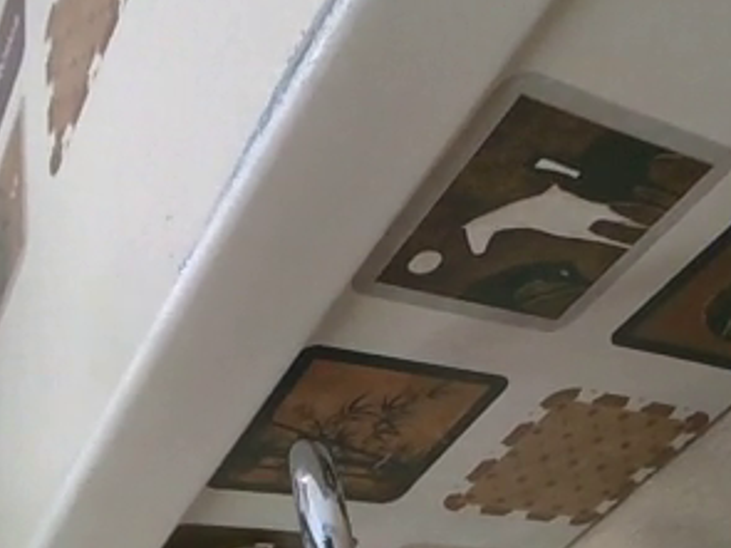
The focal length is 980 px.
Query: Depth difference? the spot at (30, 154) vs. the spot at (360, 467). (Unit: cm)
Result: 3.1
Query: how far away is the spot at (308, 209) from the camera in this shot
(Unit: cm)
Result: 8.0
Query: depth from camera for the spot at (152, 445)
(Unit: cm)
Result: 9.8
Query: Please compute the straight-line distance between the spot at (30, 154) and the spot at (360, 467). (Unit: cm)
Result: 7.2
